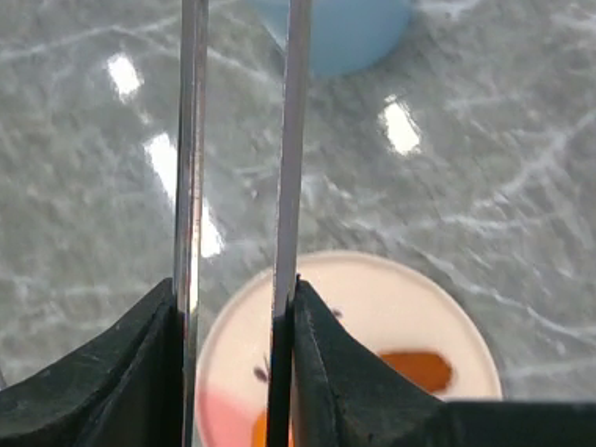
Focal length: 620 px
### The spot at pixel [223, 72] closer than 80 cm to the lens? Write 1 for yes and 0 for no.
1

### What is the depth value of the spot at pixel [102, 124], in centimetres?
47.2 cm

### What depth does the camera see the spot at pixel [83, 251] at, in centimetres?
47.4 cm

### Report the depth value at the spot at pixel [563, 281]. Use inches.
16.3 in

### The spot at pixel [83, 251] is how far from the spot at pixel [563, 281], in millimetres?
347 mm

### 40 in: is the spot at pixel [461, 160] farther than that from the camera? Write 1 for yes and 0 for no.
0

